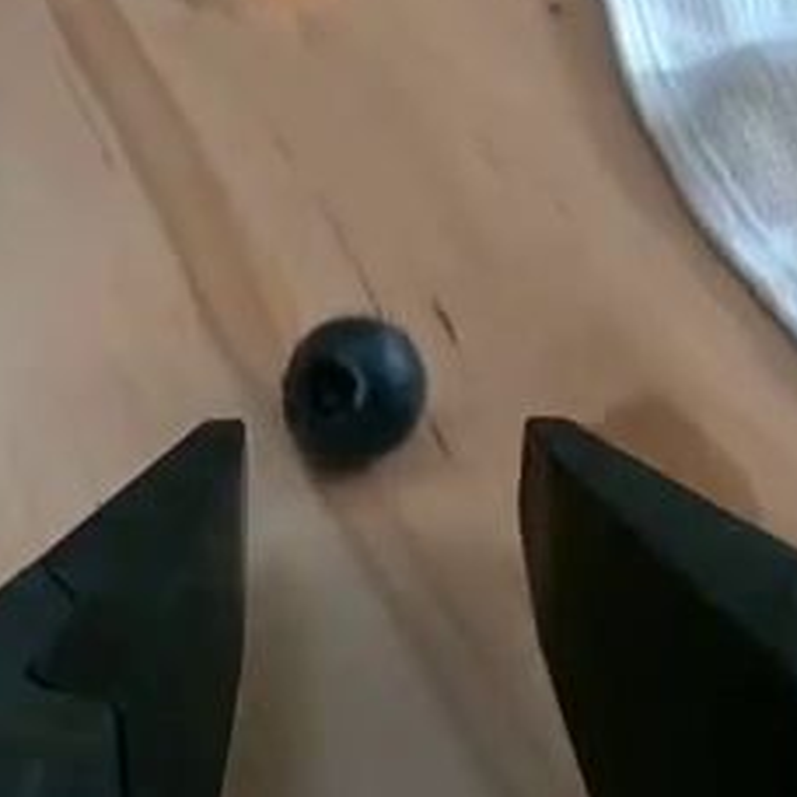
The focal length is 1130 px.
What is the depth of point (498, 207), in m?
0.145
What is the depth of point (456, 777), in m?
0.099
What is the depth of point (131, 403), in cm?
13.1
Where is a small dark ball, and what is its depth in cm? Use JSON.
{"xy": [358, 368], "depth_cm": 11.6}
